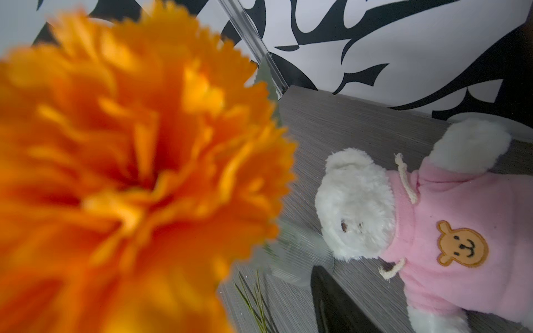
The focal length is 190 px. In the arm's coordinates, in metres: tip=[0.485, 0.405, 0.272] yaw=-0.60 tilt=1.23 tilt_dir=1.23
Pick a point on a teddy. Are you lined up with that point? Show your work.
Teddy: pixel (443, 220)
Spot straight below the gripper: (363, 310)
Offset right in the picture ≈ 0.107 m
Offset up in the picture ≈ 0.056 m
Picture right, in the arm's axes = (cos(yaw), sin(yaw)) = (cos(-0.60), sin(-0.60)) = (0.825, -0.565)
Picture up, in the arm's axes = (-sin(yaw), cos(yaw)) = (0.565, 0.825)
Move = offset right · picture right + offset up · picture up = 0.107 · (0.825, -0.565) + 0.056 · (0.565, 0.825) = (0.120, -0.014) m
New position = tip + move = (0.485, 0.405) + (0.120, -0.014) = (0.605, 0.391) m
Distance to move = √(0.120² + (-0.014)²) = 0.121 m
Lined up (within 0.02 m)? 0.121 ≥ 0.02, so no
